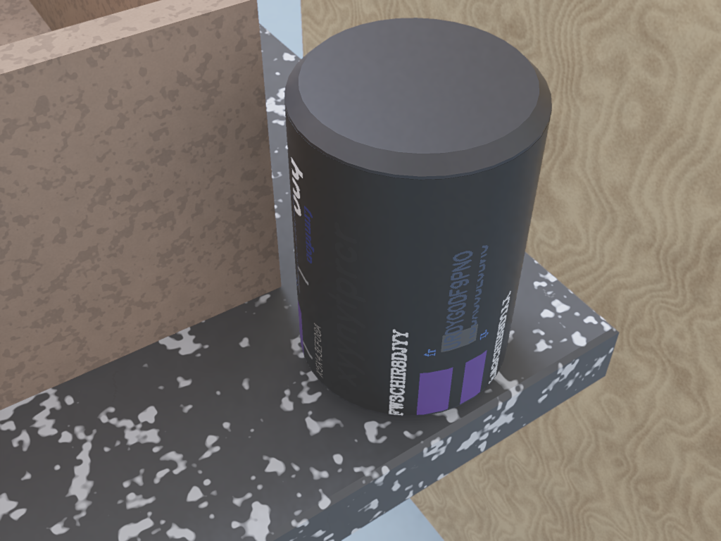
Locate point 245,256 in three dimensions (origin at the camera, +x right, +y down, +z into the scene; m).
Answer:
(-0.041, -0.005, 0.320)

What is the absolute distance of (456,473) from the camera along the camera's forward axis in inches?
45.11

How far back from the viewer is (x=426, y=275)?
247 millimetres

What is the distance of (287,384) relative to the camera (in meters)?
0.31

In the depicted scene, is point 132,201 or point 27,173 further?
point 132,201

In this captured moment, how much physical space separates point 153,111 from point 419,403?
0.405 ft

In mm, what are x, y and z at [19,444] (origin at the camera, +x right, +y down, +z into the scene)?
(-111, 57, 291)

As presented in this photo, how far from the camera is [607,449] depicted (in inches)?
32.74

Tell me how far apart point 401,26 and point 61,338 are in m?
0.15

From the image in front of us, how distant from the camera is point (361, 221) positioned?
0.779ft

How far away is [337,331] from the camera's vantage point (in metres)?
0.28

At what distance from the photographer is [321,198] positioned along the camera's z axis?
24.2 centimetres

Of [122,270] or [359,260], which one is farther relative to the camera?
[122,270]

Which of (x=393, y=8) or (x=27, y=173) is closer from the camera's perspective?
(x=27, y=173)

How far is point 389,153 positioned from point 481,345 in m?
0.08

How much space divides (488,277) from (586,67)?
1.446 feet

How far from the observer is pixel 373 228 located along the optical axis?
9.35 inches

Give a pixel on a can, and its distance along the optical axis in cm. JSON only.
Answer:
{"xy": [411, 208], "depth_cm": 23.0}
